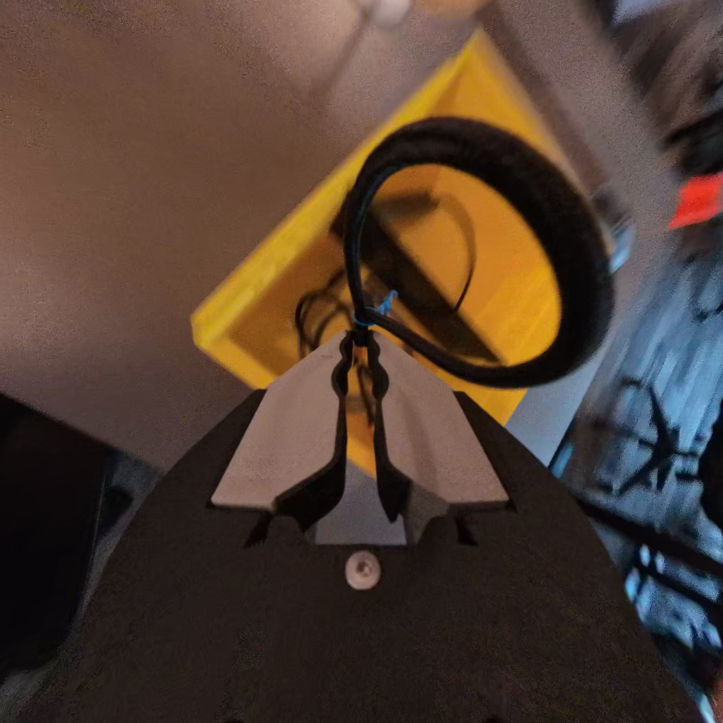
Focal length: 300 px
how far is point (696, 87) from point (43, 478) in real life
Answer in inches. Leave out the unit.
137.9
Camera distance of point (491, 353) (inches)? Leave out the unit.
10.6
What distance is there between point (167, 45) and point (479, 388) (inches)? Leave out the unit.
14.8
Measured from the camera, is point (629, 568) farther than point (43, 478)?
Yes
